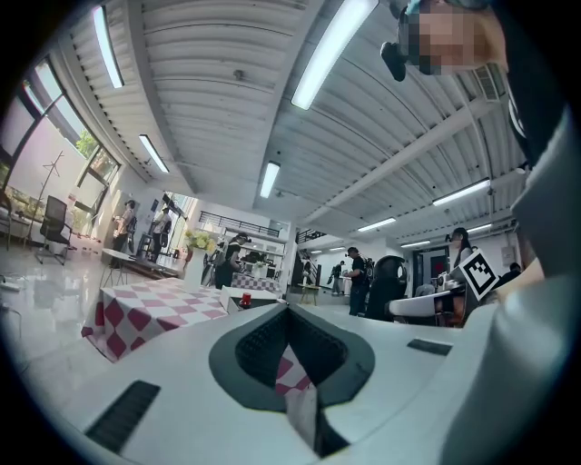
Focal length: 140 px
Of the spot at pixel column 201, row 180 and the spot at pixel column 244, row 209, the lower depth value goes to the spot at pixel column 201, row 180.
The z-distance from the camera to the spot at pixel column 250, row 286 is 2.22m.
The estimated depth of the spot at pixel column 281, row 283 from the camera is 4.00m.
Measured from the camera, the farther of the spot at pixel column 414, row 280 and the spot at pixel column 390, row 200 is the spot at pixel column 414, row 280.
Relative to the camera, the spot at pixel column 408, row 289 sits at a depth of 4.78m.
